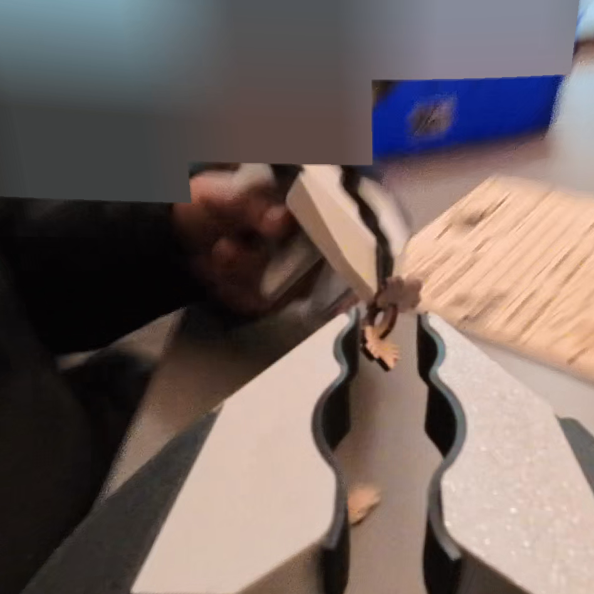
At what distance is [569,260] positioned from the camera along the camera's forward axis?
328 millimetres

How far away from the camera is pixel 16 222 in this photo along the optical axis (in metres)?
0.35

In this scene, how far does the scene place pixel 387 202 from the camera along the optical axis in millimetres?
273

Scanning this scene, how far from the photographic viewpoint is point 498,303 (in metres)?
0.31

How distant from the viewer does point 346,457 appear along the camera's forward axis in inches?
9.46

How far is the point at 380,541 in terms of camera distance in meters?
0.20

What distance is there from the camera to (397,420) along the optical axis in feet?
0.82

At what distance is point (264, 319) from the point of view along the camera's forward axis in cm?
35.3

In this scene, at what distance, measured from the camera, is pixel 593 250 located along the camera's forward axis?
0.33 m
